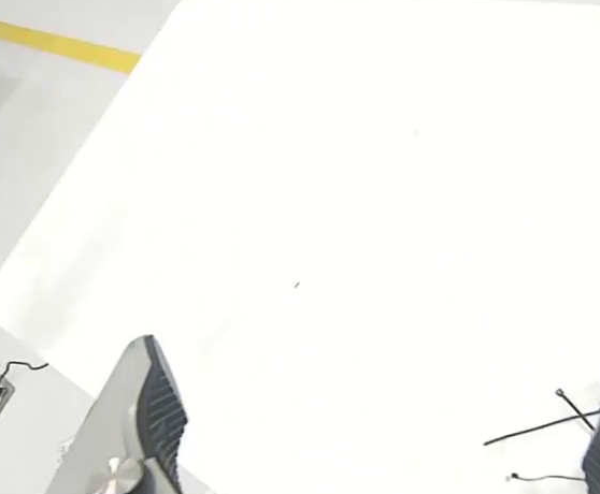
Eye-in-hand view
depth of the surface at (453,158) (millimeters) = 473
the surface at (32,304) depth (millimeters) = 717
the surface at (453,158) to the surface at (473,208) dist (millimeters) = 64
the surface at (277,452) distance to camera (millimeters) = 437
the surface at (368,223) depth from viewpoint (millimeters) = 494
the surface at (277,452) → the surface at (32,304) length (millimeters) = 443
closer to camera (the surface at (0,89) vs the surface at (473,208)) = surface at (473,208)
